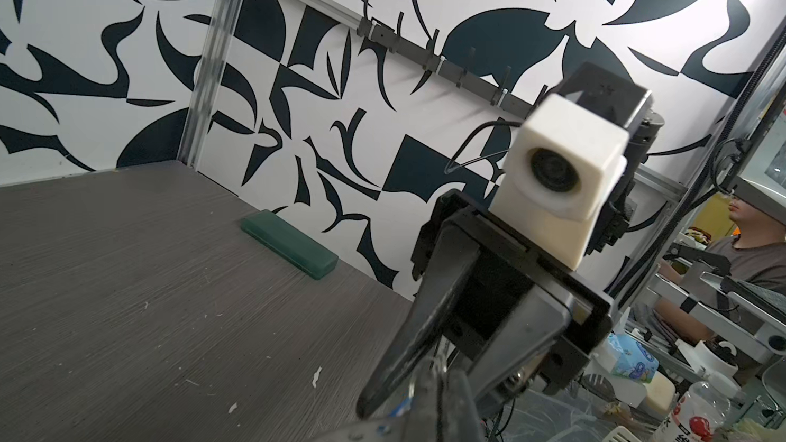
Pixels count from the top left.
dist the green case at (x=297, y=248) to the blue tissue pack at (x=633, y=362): 73 cm
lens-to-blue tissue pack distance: 75 cm
